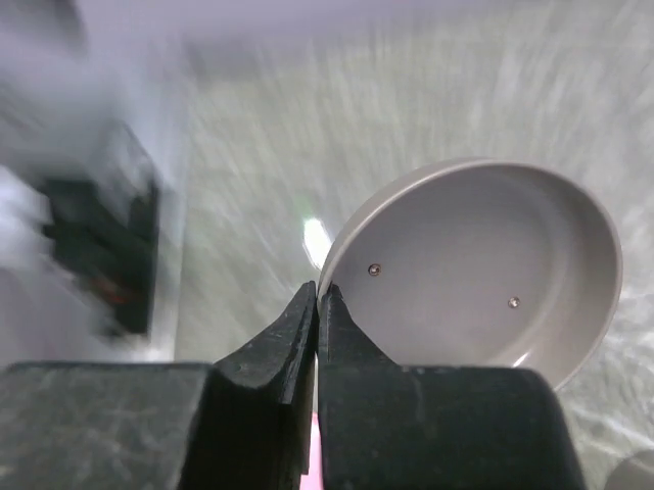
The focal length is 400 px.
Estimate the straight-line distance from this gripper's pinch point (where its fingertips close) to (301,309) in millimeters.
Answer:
36

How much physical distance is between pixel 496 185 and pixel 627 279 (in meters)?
0.28

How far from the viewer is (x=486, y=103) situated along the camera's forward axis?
0.41 m

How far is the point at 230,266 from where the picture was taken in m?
0.44

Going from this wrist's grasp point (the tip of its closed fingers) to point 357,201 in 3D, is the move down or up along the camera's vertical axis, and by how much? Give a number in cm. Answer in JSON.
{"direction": "up", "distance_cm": 6.2}

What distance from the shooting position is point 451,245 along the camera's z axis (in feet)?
0.50

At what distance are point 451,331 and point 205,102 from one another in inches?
18.06

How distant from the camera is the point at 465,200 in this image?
0.466 ft

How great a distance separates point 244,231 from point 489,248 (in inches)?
13.09

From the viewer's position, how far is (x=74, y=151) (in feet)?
1.82

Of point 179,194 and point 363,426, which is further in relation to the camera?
point 179,194

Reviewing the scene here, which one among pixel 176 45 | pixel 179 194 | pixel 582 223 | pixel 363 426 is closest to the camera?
pixel 363 426

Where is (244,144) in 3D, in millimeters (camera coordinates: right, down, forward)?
(-107, -117, 479)

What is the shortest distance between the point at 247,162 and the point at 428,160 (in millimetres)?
206

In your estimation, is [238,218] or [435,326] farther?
[238,218]

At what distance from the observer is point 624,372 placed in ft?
1.05

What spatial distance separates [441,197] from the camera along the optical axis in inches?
5.50

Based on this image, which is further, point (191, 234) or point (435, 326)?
point (191, 234)

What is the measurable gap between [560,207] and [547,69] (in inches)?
13.16

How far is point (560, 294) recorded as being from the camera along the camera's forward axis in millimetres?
166

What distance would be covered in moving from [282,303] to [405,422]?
1.271 feet

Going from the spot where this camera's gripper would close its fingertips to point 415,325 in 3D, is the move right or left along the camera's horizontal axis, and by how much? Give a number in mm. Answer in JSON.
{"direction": "right", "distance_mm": 39}

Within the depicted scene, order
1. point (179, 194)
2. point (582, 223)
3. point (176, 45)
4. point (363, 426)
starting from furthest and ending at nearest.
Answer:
point (176, 45), point (179, 194), point (582, 223), point (363, 426)

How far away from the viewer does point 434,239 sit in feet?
0.49

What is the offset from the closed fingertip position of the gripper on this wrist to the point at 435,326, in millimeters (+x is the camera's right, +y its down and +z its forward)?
(48, 16, 19)

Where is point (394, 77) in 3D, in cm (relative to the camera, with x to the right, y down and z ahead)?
(6.8, -18.7, 45.0)

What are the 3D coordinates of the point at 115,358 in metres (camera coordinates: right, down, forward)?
(-0.245, 0.130, 0.446)
